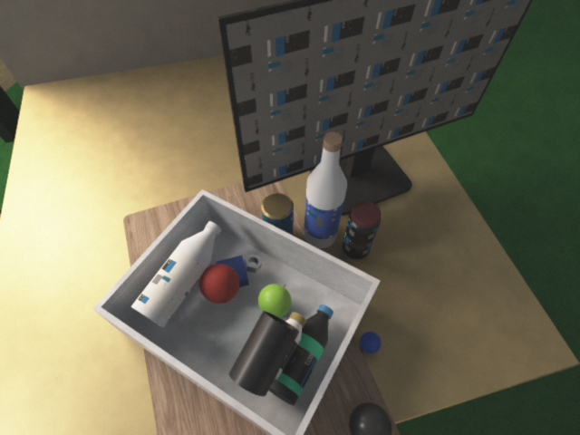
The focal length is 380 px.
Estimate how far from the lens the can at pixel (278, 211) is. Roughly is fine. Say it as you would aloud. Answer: seventy-five centimetres
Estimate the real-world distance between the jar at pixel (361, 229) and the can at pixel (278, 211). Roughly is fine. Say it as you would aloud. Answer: seventeen centimetres
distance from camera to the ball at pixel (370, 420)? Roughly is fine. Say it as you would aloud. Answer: fifty-nine centimetres
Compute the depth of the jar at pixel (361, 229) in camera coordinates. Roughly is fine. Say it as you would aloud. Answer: seventy-three centimetres
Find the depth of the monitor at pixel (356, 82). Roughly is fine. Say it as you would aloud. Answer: sixty-eight centimetres
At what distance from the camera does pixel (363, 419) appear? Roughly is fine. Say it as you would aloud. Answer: sixty centimetres
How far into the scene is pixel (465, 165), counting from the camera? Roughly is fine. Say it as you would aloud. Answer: two hundred eleven centimetres
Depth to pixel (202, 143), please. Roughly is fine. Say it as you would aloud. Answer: one hundred three centimetres
